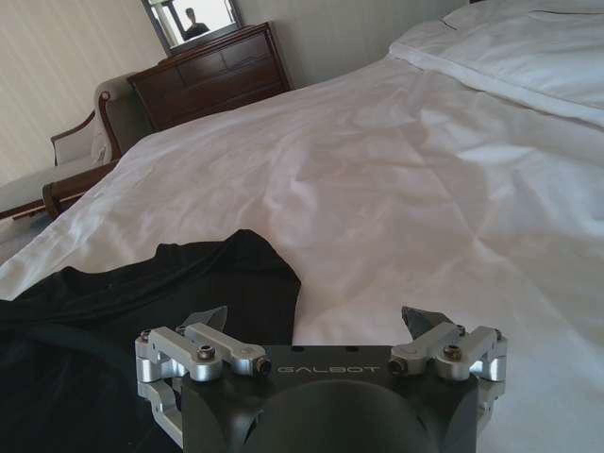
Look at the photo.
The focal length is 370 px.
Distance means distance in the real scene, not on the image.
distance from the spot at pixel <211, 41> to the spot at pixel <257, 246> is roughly 2.760 m
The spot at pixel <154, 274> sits 0.514 m from the camera.
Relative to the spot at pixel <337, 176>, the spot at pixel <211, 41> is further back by 2.171 m.
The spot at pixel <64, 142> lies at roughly 3.416 m from the camera.
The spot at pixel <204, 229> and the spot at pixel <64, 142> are 3.560 m apart.
